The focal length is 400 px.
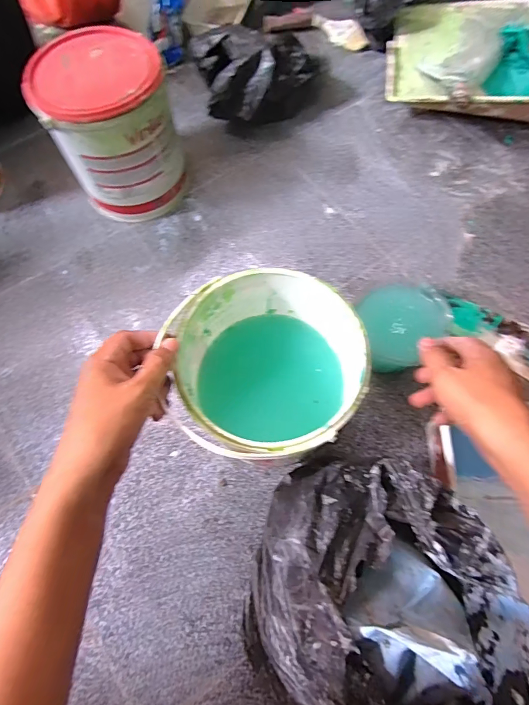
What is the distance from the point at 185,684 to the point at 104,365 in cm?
37.4

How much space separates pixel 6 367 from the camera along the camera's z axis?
0.582m

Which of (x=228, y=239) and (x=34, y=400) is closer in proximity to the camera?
(x=34, y=400)

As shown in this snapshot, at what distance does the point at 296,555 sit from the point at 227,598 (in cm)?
15.2

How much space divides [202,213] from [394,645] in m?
0.623

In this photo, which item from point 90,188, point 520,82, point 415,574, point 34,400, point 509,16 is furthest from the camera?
point 509,16

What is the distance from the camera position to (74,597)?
0.919 ft

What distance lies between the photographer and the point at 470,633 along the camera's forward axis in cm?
38.2

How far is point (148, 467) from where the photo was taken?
20.36 inches

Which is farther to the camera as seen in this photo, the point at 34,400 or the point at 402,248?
the point at 402,248

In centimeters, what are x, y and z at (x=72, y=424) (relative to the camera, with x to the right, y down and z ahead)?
(-14.3, 5.4, 29.6)

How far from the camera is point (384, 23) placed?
0.747 meters

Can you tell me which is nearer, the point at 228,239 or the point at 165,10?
the point at 228,239

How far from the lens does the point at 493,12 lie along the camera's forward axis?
2.536ft

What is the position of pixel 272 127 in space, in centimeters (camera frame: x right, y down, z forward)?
(1.5, -42.4, 74.4)

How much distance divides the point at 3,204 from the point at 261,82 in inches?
19.55

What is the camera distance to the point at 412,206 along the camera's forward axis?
0.661 m

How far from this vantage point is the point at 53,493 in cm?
27.3

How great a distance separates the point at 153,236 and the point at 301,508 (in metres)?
0.480

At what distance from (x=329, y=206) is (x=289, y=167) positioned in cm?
10.8

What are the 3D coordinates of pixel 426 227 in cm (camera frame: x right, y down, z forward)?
(26.5, -20.5, 64.7)

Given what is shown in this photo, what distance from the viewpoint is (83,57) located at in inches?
20.60

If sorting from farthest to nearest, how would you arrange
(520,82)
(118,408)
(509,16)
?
(509,16) > (520,82) > (118,408)
